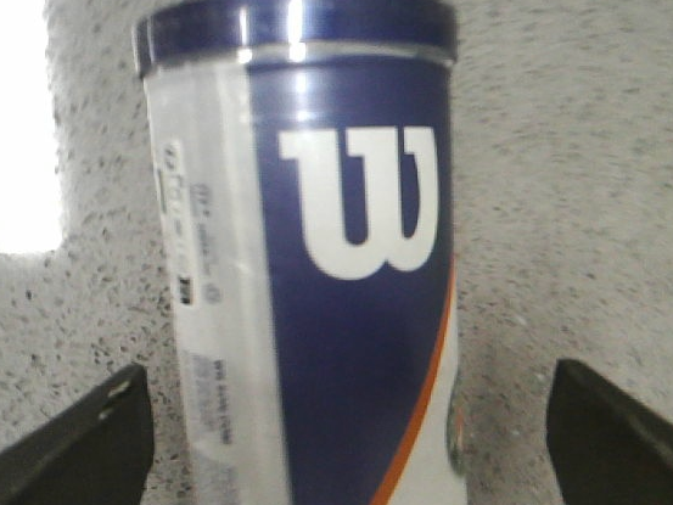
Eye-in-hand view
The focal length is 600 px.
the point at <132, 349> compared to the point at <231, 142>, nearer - the point at <231, 142>
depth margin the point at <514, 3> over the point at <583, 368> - 92 mm
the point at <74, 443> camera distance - 86 mm
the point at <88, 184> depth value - 175 mm
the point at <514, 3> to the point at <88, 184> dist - 149 mm
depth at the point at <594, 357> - 234 mm
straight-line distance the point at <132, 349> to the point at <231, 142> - 117 mm
